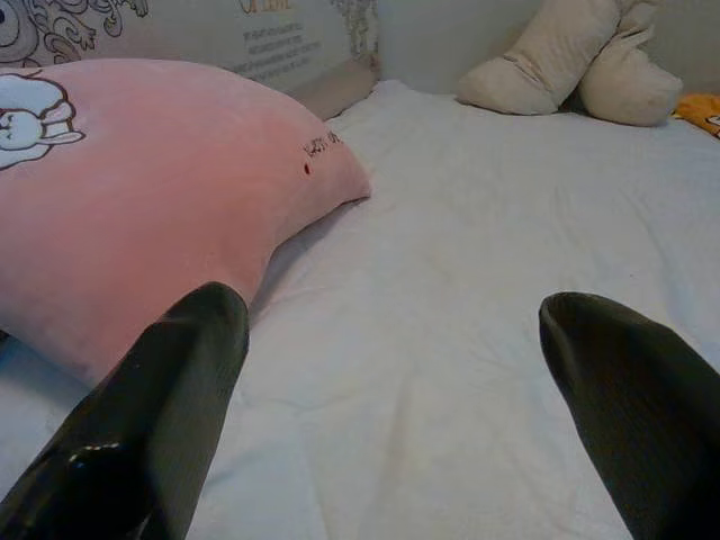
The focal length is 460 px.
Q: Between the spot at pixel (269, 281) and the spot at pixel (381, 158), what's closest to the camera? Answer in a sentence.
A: Between the spot at pixel (269, 281) and the spot at pixel (381, 158), the one more in the foreground is the spot at pixel (269, 281).
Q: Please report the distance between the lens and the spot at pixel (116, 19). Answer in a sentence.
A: The depth of the spot at pixel (116, 19) is 17.1 inches.
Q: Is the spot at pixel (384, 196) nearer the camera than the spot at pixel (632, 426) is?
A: No.
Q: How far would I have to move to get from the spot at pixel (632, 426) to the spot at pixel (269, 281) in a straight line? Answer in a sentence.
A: As the crow flies, the spot at pixel (632, 426) to the spot at pixel (269, 281) is 13.8 inches.
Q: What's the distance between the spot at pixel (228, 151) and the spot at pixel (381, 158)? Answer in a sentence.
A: The spot at pixel (228, 151) and the spot at pixel (381, 158) sit about 15.7 inches from each other.
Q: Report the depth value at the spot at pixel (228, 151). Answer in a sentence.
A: In camera coordinates, the spot at pixel (228, 151) has a depth of 13.7 inches.
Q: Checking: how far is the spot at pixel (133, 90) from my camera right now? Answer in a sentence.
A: Relative to the camera, the spot at pixel (133, 90) sits at a depth of 13.7 inches.
